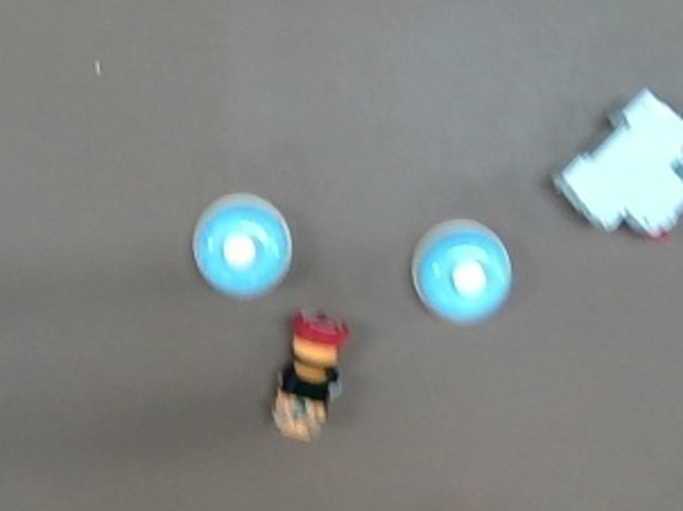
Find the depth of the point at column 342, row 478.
23.7 inches.
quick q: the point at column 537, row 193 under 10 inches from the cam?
No.
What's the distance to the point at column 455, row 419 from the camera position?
23.5 inches.
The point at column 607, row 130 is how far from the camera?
22.7 inches.
